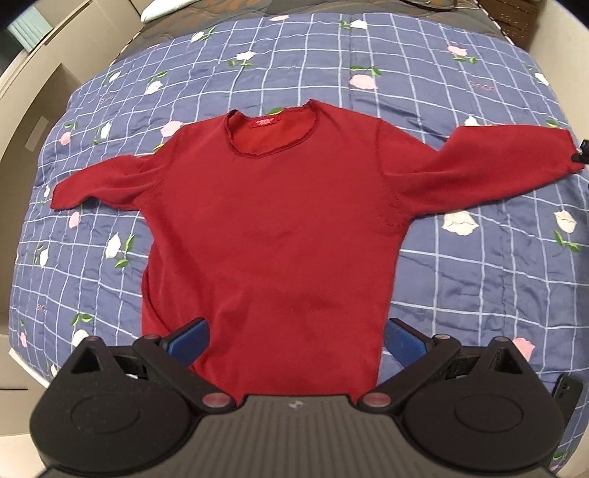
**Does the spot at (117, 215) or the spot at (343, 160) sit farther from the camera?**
spot at (117, 215)

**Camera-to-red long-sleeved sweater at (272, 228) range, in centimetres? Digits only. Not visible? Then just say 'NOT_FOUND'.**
36.4

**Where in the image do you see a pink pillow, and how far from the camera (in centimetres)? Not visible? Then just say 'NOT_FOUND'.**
NOT_FOUND

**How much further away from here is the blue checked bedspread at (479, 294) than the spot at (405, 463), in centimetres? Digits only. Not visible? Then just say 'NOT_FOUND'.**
26.2

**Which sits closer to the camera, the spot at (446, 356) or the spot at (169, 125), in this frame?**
spot at (446, 356)

